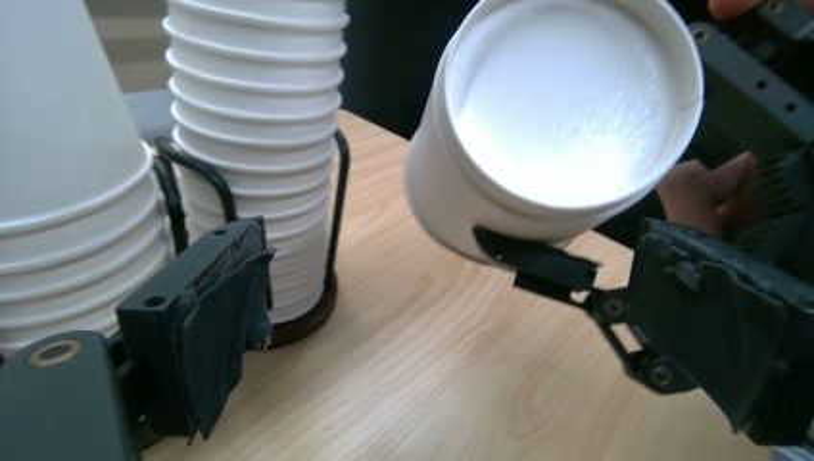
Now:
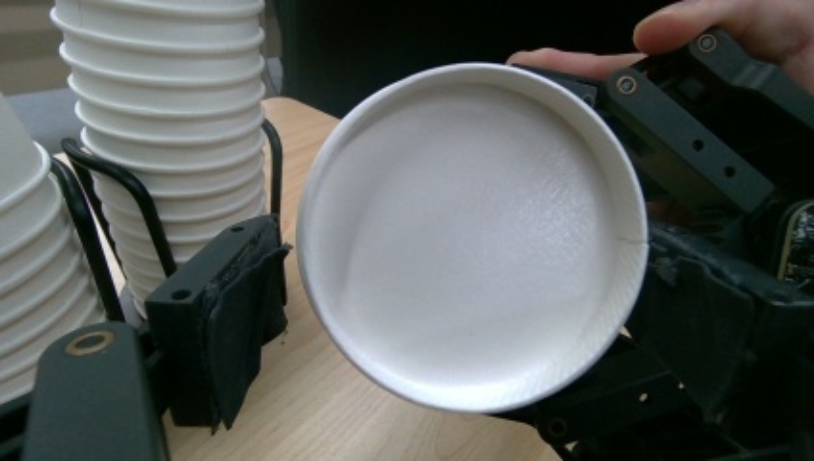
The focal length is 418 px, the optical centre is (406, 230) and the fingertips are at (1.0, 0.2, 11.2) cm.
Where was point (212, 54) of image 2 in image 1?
[300, 64]
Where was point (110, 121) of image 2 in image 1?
[203, 122]
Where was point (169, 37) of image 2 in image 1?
[266, 47]
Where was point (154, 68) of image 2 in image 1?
[249, 74]
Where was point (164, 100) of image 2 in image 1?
[254, 105]
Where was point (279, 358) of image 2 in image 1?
[332, 358]
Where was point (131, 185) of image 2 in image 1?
[216, 182]
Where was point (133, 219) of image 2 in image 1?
[214, 215]
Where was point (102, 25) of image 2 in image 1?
[209, 35]
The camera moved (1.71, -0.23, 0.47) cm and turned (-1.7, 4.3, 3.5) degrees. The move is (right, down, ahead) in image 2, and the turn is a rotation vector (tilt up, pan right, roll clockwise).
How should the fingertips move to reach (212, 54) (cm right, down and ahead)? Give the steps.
Match in image 1: (300, 64)
Lens distortion: small
With the camera's turn undone = (300, 64) rotated by (1.7, -4.3, -3.5) degrees = (254, 53)
Parallax in x = 254 - 212 = 42 px
Pixels from centre = 254 - 406 = -152 px
Depth = (focal length * move right - pixels from centre * move ahead) / parallax = (418 * 1.71 - (-152) * 0.47) / 42 = (714.78 - (-71.44)) / 42 = 786.22 / 42 = 18.7 cm
Right of the camera = (x - centre x) * depth / focal length = (212 - 406) * 18.7 / 418 = -8.7 cm
Down from the camera = (y - centre y) * depth / focal length = (54 - 230) * 18.7 / 418 = -7.9 cm
From the fingertips = (right, down, depth) - fingertips = (-8.7, -7.9, 18.7) - (1.0, 0.2, 11.2) = (-9.7, -8.1, 7.5) cm
Between the fingers? no
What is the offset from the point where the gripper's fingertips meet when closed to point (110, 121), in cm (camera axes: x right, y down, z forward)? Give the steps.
Match in image 1: (203, 122)
Lens distortion: small
With the camera's turn undone = (203, 122) rotated by (1.7, -4.3, -3.5) degrees = (154, 118)
Parallax in x = 154 - 110 = 44 px
Pixels from centre = 154 - 406 = -252 px
Depth = (focal length * move right - pixels from centre * move ahead) / parallax = (418 * 1.71 - (-252) * 0.47) / 44 = (714.78 - (-118.44)) / 44 = 833.22 / 44 = 18.9 cm
Right of the camera = (x - centre x) * depth / focal length = (110 - 406) * 18.9 / 418 = -13.4 cm
Down from the camera = (y - centre y) * depth / focal length = (121 - 230) * 18.9 / 418 = -4.9 cm
From the fingertips = (right, down, depth) - fingertips = (-13.4, -4.9, 18.9) - (1.0, 0.2, 11.2) = (-14.4, -5.1, 7.7) cm
Between the fingers? no
